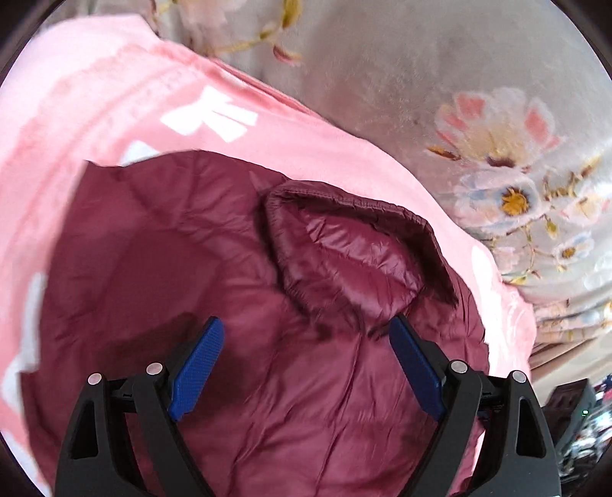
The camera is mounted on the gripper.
<question>Does pixel (177, 208) lie beyond 9.3 centimetres of the camera? Reply YES or NO.</question>
<answer>YES</answer>
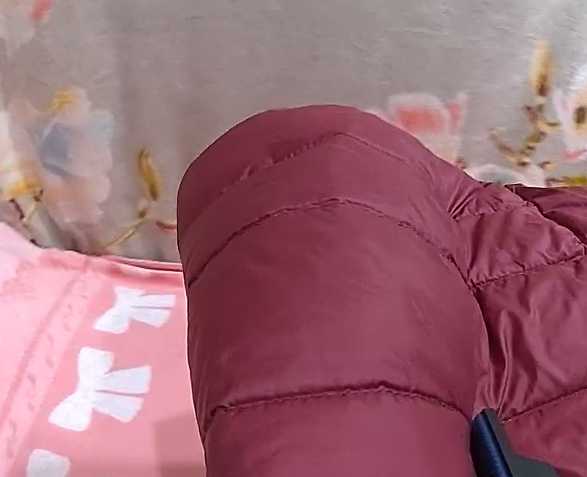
<question>Does pixel (131, 364) lie beyond 100 centimetres of the camera? Reply YES or NO.</question>
<answer>NO</answer>
